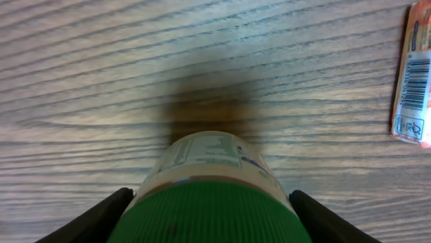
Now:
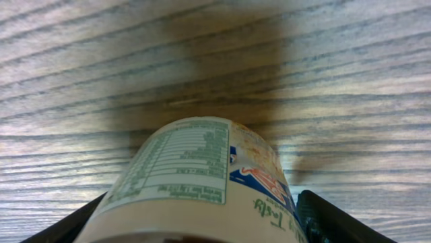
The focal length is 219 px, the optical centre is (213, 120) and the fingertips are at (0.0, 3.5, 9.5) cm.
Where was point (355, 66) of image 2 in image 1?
[319, 81]
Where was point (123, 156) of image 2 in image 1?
[158, 143]
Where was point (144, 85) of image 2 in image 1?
[183, 90]
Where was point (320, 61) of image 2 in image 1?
[298, 77]
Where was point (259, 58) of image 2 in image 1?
[259, 74]
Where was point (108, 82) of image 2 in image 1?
[158, 86]
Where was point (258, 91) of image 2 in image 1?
[259, 95]
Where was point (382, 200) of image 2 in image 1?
[351, 182]
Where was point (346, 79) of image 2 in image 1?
[314, 89]
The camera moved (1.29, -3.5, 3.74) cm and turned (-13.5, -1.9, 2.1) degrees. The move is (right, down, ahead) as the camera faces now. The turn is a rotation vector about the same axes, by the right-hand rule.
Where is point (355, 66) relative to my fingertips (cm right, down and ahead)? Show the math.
In image 1: (319, 81)
Lens distortion: small
Corrected for the turn = (319, 81) rotated by (13.5, 1.9, -2.1) degrees = (334, 19)
Shift in y = 19 - 66 = -47 px
Pixels from centre = 19 - 120 = -101 px
Depth = (focal length * move down - pixels from centre * move ahead) / shift = (219 * (-3.5) - (-101) * 3.74) / (-47) = (-766.5 - (-377.74)) / (-47) = -388.76 / (-47) = 8.3 cm
Right of the camera = (x - centre x) * depth / focal length = (355 - 213) * 8.3 / 219 = 5.4 cm
Down from the camera = (y - centre y) * depth / focal length = (66 - 120) * 8.3 / 219 = -2.0 cm
From the fingertips = (right, down, depth) - fingertips = (5.4, -2.0, 8.3) - (0.0, 3.5, 9.5) = (5.4, -5.5, -1.2) cm
Would the fingertips close on that exact spot? no
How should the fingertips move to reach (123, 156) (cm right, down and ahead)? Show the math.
In image 1: (158, 143)
Lens distortion: small
Corrected for the turn = (158, 143) rotated by (13.5, 1.9, -2.1) degrees = (166, 93)
Shift in y = 93 - 156 = -63 px
Pixels from centre = 93 - 120 = -27 px
Depth = (focal length * move down - pixels from centre * move ahead) / shift = (219 * (-3.5) - (-27) * 3.74) / (-63) = (-766.5 - (-100.98)) / (-63) = -665.52 / (-63) = 10.6 cm
Right of the camera = (x - centre x) * depth / focal length = (123 - 213) * 10.6 / 219 = -4.4 cm
Down from the camera = (y - centre y) * depth / focal length = (156 - 120) * 10.6 / 219 = 1.7 cm
From the fingertips = (right, down, depth) - fingertips = (-4.4, 1.7, 10.6) - (0.0, 3.5, 9.5) = (-4.4, -1.8, 1.1) cm
Would the fingertips close on that exact spot? no
